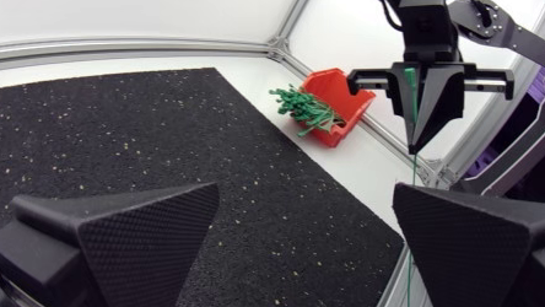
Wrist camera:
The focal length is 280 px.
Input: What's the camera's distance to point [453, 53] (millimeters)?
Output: Maybe 198 mm.
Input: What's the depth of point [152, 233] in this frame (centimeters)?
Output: That's 6.8 cm.
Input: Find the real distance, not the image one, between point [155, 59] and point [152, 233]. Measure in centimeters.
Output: Roughly 64.0 cm in a straight line.
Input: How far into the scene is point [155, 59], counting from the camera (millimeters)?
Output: Depth: 604 mm.
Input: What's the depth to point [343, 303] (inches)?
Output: Maybe 12.8 in.
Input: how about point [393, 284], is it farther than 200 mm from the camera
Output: yes
